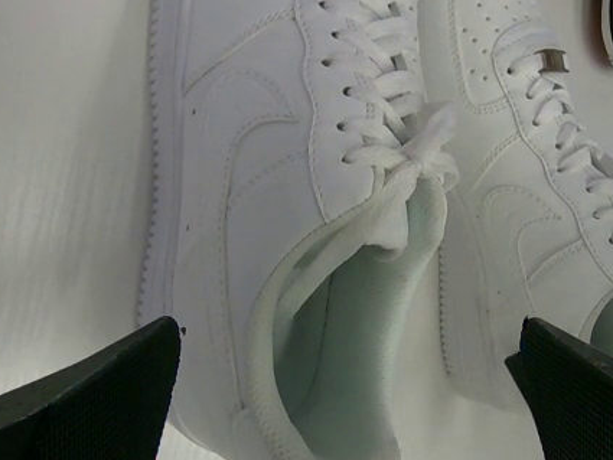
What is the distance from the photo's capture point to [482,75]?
0.250 meters

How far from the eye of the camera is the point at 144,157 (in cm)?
24.0

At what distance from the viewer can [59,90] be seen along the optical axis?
0.224m

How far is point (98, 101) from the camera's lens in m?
0.231

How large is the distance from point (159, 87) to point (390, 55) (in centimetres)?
9.7

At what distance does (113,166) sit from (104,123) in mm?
17

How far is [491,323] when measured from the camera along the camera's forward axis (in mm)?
283

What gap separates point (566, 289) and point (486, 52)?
0.371ft

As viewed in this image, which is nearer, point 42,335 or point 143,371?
point 143,371

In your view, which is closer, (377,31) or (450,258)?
(377,31)

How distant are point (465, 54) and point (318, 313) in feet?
0.432

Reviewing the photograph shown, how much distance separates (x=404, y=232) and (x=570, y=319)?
122 mm

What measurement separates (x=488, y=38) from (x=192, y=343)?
7.09 inches

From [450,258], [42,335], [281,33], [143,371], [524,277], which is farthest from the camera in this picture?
[450,258]

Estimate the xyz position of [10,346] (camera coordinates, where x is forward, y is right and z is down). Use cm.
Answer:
(21.7, -10.9, 4.4)

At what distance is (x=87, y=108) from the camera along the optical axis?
0.751ft

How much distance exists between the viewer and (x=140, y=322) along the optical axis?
0.239 m

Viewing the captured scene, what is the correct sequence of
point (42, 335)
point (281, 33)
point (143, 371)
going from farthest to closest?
point (42, 335) → point (281, 33) → point (143, 371)

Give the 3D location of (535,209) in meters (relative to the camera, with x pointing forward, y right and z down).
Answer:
(0.257, 0.107, -0.010)

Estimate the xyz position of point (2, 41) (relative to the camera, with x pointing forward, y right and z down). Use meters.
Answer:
(0.214, -0.107, -0.066)

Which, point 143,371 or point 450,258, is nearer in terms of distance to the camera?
point 143,371

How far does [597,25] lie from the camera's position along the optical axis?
39.8 cm

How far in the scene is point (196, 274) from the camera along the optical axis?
7.57 inches
